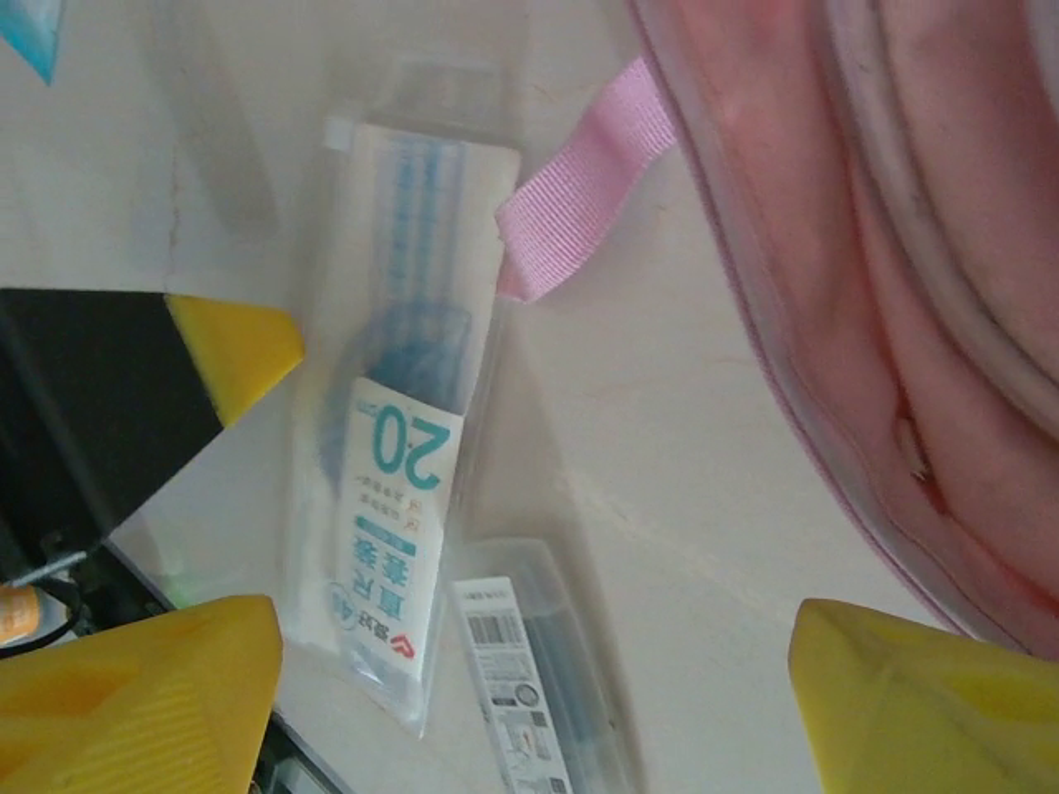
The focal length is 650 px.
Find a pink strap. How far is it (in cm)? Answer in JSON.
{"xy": [579, 184], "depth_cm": 17.3}
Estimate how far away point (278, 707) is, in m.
0.315
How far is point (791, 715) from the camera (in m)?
0.180
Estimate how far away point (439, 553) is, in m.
0.241
